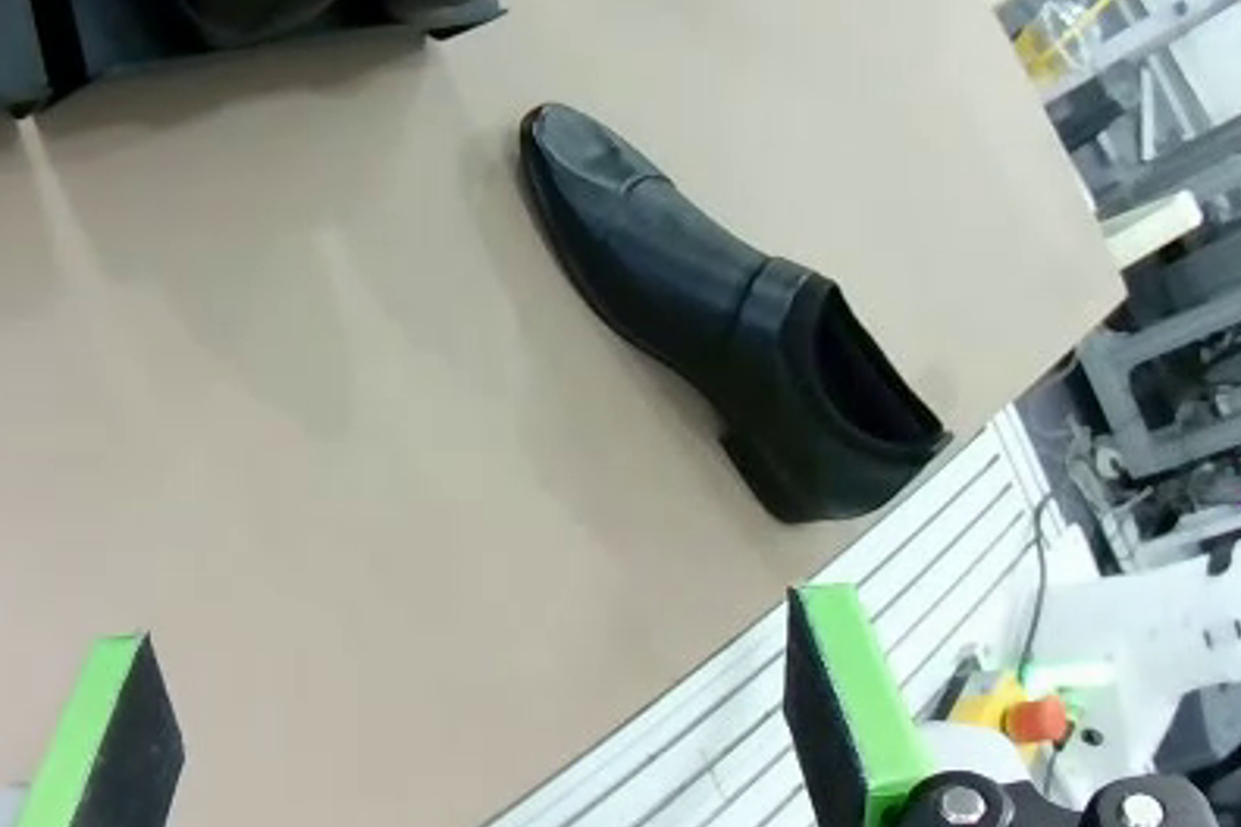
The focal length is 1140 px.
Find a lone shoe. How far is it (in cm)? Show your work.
Pixel: (725, 311)
Opposite edges: (547, 105), (891, 499)
Apparent size = √((891 − 547)² + (499 − 105)²) = 523 px
True size ≈ 27.0 cm
Distance from the camera = focal length × true size / apparent size = 1140 × 27.0 / 523 = 58.9 cm
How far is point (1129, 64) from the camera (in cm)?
257.6
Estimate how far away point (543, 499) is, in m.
0.529
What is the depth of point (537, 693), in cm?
49.3
